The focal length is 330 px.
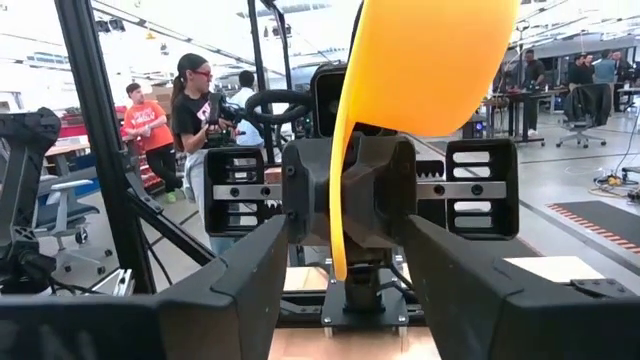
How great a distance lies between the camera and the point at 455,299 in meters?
0.077

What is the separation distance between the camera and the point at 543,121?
5.406 meters

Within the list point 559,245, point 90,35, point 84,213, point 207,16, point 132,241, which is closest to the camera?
point 90,35

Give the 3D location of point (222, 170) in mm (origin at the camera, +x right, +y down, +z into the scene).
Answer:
(-65, -6, 219)

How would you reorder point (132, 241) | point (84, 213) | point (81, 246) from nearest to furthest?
point (132, 241)
point (84, 213)
point (81, 246)

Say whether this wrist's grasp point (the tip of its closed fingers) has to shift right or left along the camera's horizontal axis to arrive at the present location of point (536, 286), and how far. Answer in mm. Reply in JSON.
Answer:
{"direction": "right", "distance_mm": 32}

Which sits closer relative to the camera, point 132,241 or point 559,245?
point 132,241

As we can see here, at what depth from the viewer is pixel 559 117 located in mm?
5279

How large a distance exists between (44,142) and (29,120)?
0.171 feet

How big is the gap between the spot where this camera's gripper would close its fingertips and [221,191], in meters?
0.129

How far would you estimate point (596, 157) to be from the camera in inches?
166.39

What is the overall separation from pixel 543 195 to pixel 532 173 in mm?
829

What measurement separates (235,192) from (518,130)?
6060 millimetres

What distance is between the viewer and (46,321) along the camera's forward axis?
1.33 inches

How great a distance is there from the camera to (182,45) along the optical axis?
4560 millimetres

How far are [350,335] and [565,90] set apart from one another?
5.936 metres

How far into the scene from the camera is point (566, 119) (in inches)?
199.04

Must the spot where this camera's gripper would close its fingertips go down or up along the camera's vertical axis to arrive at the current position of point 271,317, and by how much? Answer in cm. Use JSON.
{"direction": "down", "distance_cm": 1.8}

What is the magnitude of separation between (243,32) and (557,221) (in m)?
4.355

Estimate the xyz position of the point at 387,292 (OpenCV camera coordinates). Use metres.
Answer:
(0.107, 0.176, 0.504)

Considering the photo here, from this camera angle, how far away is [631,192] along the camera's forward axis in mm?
3044

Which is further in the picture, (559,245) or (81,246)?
(81,246)

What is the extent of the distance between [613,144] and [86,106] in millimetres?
6135

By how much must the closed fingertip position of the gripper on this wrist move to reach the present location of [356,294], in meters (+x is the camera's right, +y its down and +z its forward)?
(0.045, 0.150, 0.366)

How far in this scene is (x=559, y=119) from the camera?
17.316ft

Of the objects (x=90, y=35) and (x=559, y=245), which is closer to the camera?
(x=90, y=35)

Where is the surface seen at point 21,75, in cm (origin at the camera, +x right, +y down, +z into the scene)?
(-327.6, -114.4, 356.2)
